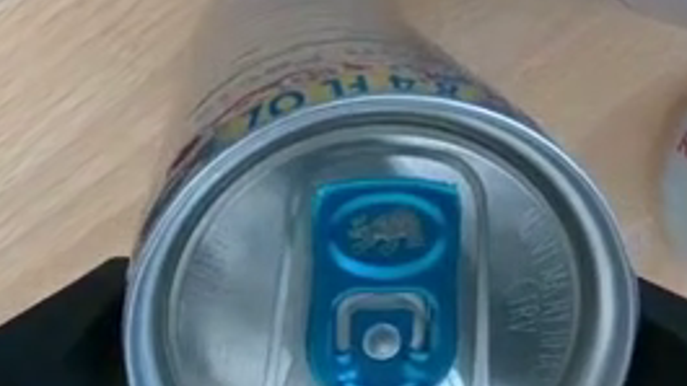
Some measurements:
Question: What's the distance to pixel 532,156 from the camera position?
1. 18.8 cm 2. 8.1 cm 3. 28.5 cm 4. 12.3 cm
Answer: 2. 8.1 cm

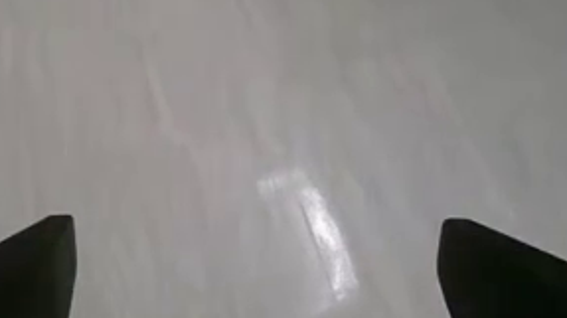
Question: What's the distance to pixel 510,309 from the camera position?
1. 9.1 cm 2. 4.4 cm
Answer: 1. 9.1 cm

